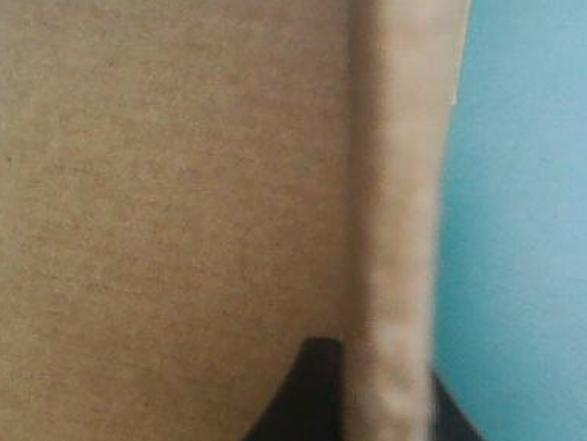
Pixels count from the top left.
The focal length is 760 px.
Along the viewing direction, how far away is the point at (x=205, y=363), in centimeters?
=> 16.1 centimeters.
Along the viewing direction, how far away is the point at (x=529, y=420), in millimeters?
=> 284 millimeters.
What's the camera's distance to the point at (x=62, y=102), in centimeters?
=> 15.6 centimeters.
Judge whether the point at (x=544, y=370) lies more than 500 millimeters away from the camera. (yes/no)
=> No.
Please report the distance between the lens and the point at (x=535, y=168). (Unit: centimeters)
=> 29.3 centimeters.
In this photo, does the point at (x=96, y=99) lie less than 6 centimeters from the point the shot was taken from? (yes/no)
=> No.
